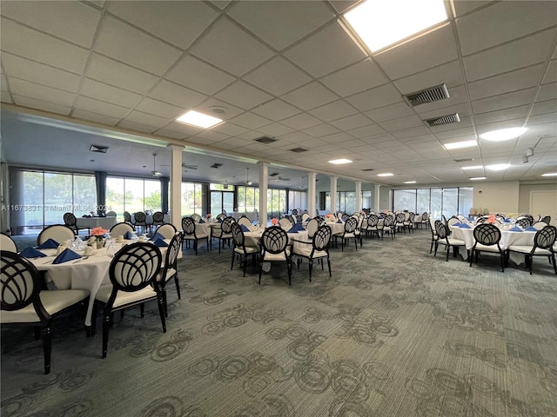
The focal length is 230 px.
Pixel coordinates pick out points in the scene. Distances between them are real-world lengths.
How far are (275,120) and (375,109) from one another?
1.67 metres

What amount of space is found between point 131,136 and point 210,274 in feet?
11.1

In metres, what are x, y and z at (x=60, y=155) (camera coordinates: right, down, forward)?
(-7.61, -1.84, 7.86)

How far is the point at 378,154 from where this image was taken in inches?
263

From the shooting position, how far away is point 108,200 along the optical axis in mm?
11617

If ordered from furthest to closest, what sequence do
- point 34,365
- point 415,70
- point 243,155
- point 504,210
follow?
point 504,210 → point 243,155 → point 415,70 → point 34,365

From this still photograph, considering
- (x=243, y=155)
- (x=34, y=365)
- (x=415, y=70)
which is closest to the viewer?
(x=34, y=365)

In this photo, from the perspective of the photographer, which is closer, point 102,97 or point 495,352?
point 495,352

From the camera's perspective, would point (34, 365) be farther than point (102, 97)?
No

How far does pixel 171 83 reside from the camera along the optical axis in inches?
112

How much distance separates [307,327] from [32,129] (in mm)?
7065

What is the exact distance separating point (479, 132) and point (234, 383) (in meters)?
6.00

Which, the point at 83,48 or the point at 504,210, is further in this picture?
the point at 504,210

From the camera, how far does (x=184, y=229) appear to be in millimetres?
6535

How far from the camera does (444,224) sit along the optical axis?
6254 millimetres

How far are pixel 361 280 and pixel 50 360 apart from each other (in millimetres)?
4084

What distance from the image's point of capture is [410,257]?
5.95m

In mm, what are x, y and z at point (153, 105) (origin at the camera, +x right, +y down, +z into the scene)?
(-1934, -1597, 3486)

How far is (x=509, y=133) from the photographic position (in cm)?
457

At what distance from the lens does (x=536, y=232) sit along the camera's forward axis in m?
4.81

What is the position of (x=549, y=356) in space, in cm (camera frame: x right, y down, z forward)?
(245, 134, 204)

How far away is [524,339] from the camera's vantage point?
7.57 ft

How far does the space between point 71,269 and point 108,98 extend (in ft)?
8.08
